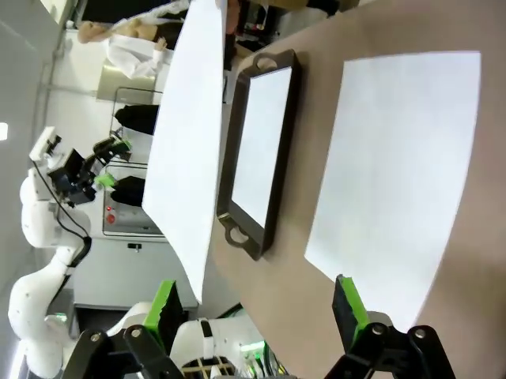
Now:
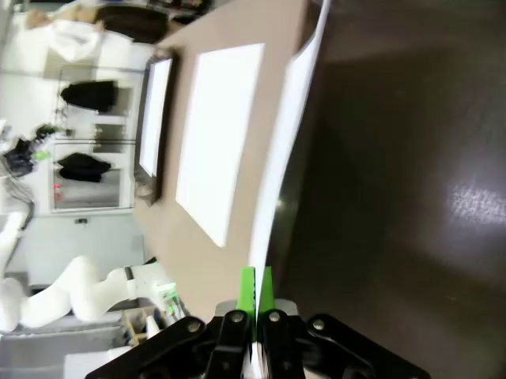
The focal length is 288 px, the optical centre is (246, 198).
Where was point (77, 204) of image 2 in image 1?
[131, 228]
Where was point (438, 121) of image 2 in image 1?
out of view
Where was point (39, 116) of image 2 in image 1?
[93, 136]
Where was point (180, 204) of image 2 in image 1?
[312, 263]
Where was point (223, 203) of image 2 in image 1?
[429, 282]
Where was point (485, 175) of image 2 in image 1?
out of view
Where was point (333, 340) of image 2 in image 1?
on the gripper
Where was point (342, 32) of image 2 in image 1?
out of view
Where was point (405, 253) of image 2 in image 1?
out of view
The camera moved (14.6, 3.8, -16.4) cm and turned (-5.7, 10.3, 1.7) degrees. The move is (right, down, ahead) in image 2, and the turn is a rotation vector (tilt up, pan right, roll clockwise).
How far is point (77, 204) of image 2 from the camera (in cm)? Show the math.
Match in image 1: (131, 228)
Lens distortion: too large to triangulate
Depth ≈ 316.2 cm
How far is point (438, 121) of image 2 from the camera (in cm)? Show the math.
Match in image 1: out of view, so can't triangulate
Depth ≈ 16.7 cm
